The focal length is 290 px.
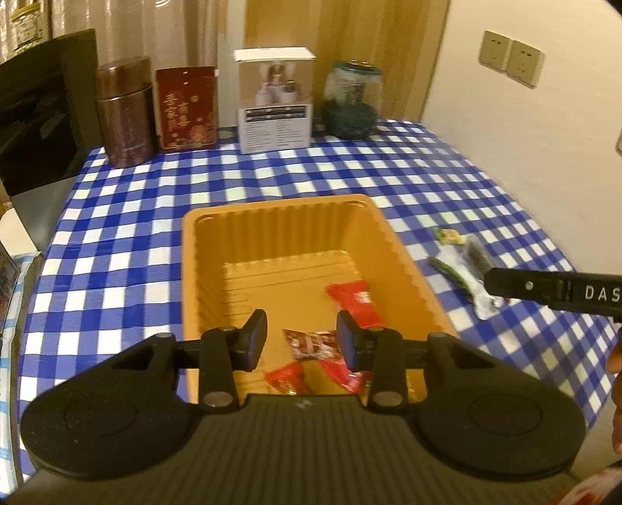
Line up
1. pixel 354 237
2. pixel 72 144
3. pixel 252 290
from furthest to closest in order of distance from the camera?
pixel 72 144, pixel 354 237, pixel 252 290

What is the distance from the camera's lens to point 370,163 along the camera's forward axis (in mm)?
529

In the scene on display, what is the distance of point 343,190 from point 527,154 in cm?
42.2

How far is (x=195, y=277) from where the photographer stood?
0.235m

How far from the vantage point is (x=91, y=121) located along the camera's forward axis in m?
0.568

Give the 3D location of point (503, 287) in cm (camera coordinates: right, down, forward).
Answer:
(12.8, 2.7, 15.2)

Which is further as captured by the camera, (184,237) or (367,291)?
(367,291)

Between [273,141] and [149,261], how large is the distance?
32.0 cm

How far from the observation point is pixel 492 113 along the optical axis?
51.0 centimetres

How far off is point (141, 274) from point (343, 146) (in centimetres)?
45.0

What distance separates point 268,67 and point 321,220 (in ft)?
0.932

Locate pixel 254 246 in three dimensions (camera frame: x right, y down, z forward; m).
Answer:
(-0.055, 0.001, 0.327)

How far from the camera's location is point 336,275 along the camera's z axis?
33.5 cm

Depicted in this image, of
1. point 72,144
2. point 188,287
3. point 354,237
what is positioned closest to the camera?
point 188,287

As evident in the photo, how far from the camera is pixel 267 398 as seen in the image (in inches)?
2.38

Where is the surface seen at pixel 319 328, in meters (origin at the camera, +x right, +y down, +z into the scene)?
(0.017, 0.083, 0.284)

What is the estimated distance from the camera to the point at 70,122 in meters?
0.494

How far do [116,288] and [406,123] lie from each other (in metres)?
0.774

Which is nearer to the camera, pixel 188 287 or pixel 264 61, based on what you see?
pixel 188 287

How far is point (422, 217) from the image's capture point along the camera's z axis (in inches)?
16.91

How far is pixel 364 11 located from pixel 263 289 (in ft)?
2.027

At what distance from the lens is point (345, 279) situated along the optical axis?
33.2 centimetres

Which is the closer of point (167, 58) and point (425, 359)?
point (425, 359)
